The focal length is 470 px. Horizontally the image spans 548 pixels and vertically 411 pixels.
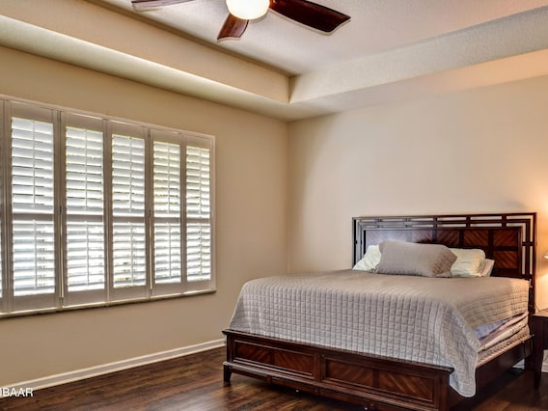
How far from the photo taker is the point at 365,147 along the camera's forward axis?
5276mm

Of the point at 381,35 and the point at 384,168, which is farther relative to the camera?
the point at 384,168

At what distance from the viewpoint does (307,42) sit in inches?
160

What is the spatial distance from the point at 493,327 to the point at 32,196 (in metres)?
3.49

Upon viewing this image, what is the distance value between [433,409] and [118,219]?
286 centimetres

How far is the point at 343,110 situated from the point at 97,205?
294 centimetres

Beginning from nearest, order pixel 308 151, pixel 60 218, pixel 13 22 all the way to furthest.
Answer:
1. pixel 13 22
2. pixel 60 218
3. pixel 308 151

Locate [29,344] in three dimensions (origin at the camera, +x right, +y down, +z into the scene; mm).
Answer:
(-1859, 1059, 3505)

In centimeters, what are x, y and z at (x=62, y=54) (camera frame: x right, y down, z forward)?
(-163, -116, 356)

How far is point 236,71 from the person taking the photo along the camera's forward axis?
4.43 meters

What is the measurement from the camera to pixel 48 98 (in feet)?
12.1

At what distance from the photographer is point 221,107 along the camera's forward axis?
5.09 m

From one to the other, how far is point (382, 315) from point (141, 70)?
276cm

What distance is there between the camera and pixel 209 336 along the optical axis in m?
4.92

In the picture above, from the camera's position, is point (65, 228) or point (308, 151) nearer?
point (65, 228)

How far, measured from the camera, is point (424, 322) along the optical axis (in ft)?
9.20

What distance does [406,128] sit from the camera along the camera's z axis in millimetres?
4968

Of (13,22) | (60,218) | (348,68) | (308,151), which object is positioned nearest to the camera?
(13,22)

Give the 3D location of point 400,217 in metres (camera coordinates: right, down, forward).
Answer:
(1.34, 0.13, 4.95)

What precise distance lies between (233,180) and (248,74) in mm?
1219

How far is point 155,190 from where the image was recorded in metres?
4.38

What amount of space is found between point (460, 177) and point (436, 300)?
217cm

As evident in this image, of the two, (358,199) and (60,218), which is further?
(358,199)
